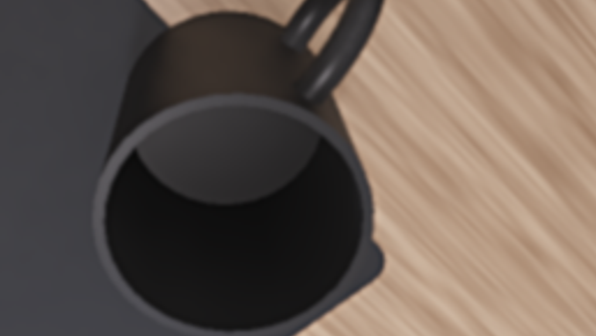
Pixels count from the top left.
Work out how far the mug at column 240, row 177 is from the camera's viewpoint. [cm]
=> 30.0 cm
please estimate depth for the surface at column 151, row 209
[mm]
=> 272 mm
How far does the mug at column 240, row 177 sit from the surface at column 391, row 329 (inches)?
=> 3.9 in
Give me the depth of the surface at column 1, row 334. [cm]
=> 32.5 cm
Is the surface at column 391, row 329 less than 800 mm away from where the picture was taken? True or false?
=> true
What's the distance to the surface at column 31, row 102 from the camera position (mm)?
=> 283 mm
